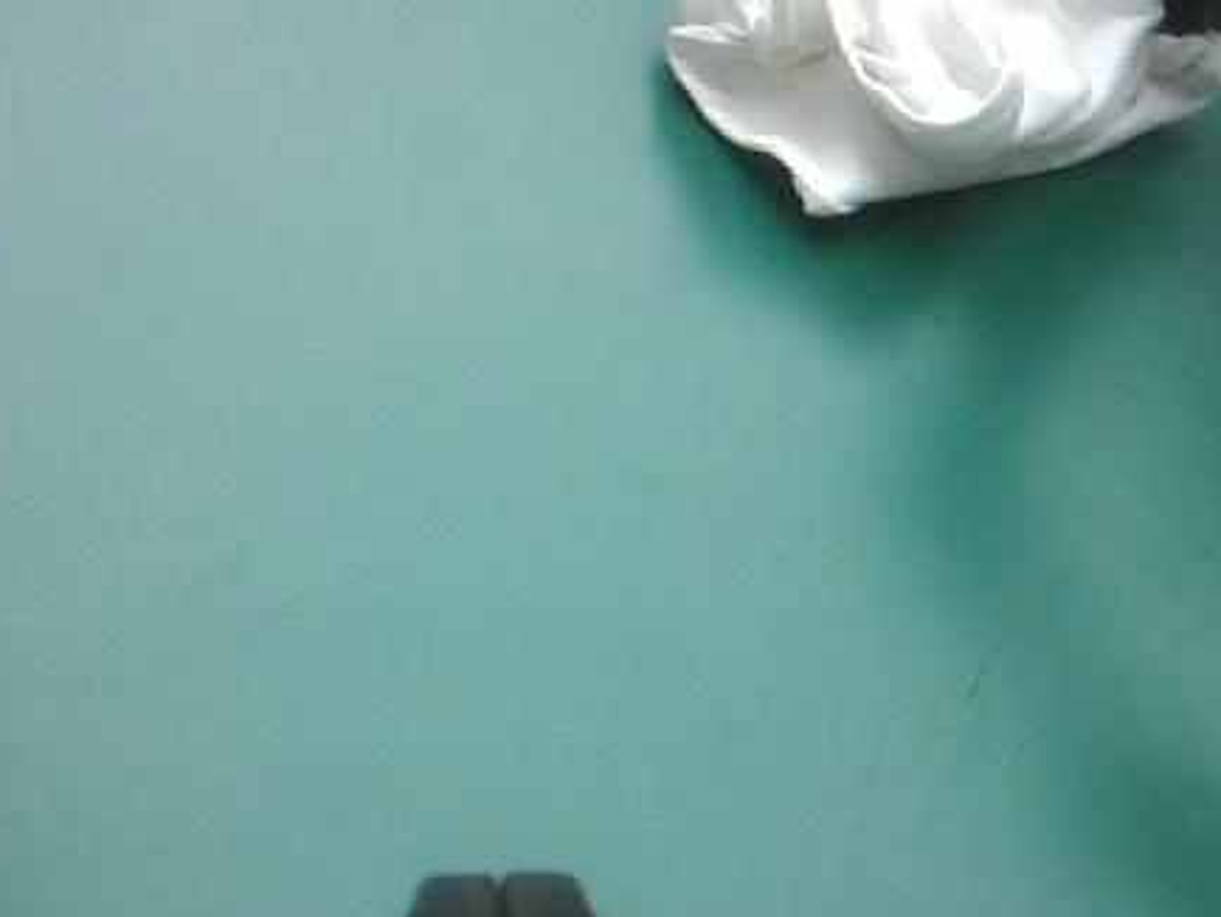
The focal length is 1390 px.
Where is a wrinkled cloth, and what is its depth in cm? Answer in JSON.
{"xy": [884, 99], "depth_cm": 55.8}
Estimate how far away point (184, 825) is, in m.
0.417
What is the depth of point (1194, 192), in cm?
65.1
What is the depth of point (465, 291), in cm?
56.2
